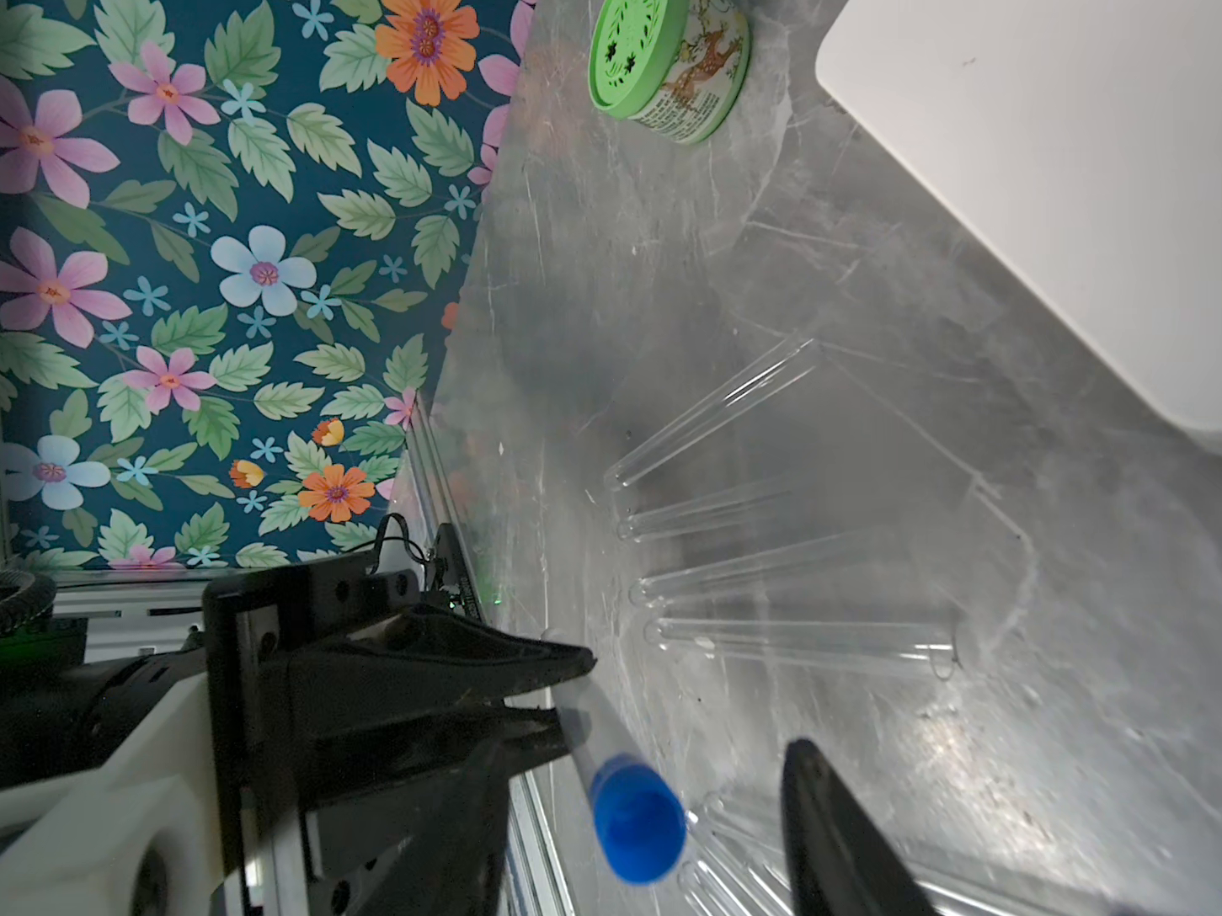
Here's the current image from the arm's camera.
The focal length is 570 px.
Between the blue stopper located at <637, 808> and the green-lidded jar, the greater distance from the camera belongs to the green-lidded jar.
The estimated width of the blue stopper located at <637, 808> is 0.6 inches.
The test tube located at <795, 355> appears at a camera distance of 9.2 inches.
